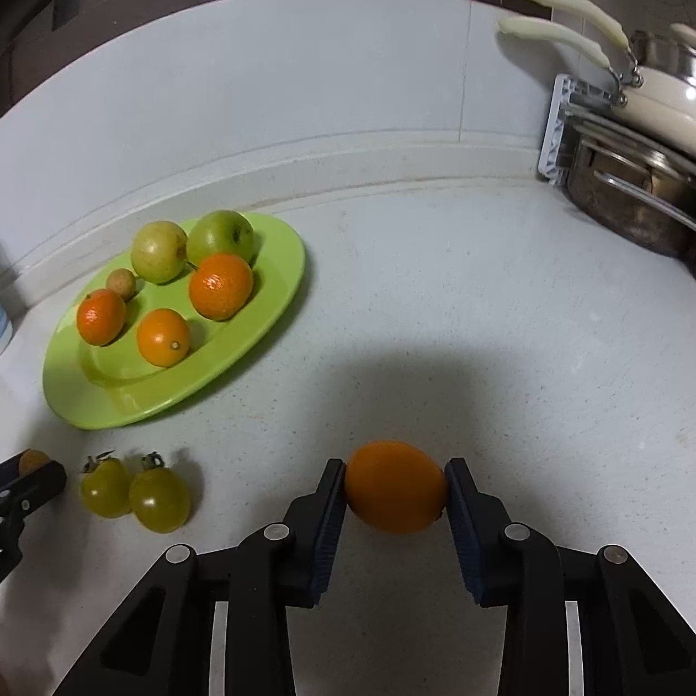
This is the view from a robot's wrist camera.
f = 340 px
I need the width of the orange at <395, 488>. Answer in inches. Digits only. 1.3
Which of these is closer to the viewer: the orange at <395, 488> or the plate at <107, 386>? orange
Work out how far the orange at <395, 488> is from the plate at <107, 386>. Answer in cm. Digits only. 18.3
